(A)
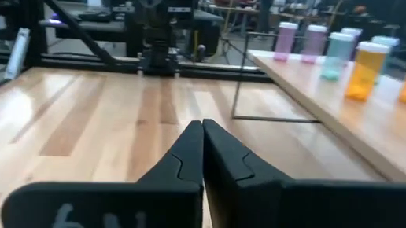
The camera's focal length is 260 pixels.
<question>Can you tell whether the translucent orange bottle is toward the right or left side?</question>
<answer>right</answer>
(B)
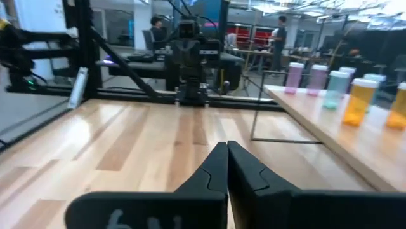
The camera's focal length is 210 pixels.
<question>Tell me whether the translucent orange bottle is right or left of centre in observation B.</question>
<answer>right</answer>
